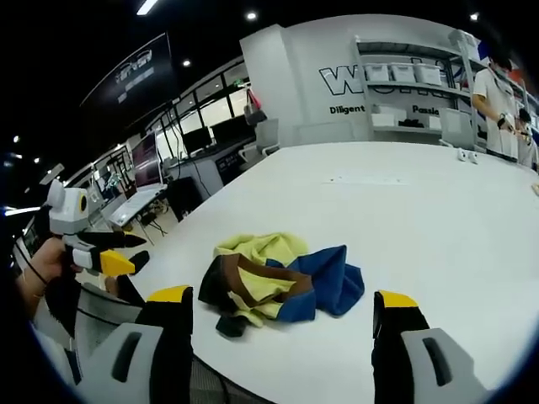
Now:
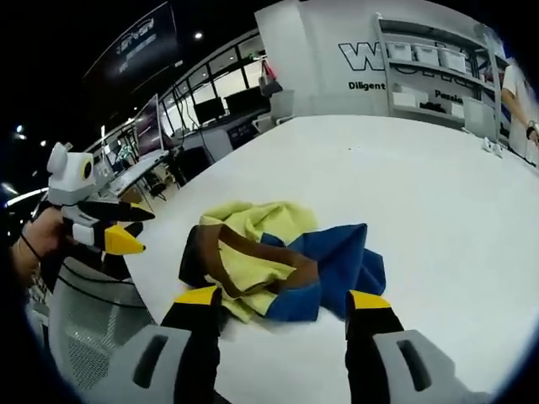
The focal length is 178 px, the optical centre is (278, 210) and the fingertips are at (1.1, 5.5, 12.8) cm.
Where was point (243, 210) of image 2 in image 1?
[247, 241]
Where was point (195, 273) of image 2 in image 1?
[217, 293]
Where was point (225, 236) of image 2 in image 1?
[242, 262]
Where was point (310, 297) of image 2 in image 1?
[308, 302]
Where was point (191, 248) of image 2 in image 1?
[214, 273]
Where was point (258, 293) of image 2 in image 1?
[268, 302]
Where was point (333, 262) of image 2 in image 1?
[323, 275]
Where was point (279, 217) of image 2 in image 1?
[277, 245]
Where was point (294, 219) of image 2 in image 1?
[289, 246]
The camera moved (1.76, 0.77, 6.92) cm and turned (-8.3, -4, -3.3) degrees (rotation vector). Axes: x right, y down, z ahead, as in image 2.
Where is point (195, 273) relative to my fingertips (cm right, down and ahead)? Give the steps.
In image 1: (217, 293)
Lens distortion: noticeable, but triangulation still works here
Without the rotation = (217, 293) rotated by (8.3, 4, 3.3) degrees = (230, 259)
Parallax in x = 230 - 195 = 35 px
Pixels from centre = 230 - 278 = -48 px
Depth = (focal length × move right - pixels from centre × move ahead) / parallax = (178 × 1.76 - (-48) × 6.92) / 35 = (313.28 - (-332.16)) / 35 = 645.44 / 35 = 18.4 cm
Right of the camera ≈ -9.8 cm
Down from the camera ≈ 7.4 cm
Offset = (right, down, depth) - fingertips = (-9.8, 7.4, 18.4) - (1.1, 5.5, 12.8) = (-10.9, 1.9, 5.6) cm
Is that point where the fingertips would close? no
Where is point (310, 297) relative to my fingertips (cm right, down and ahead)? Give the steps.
In image 1: (308, 302)
Lens distortion: too large to triangulate
Depth ≈ 16.0 cm
Right of the camera ≈ 3.2 cm
Down from the camera ≈ 8.6 cm
Offset = (right, down, depth) - fingertips = (3.2, 8.6, 16.0) - (1.1, 5.5, 12.8) = (2.1, 3.1, 3.2) cm
Is that point where the fingertips would close? no
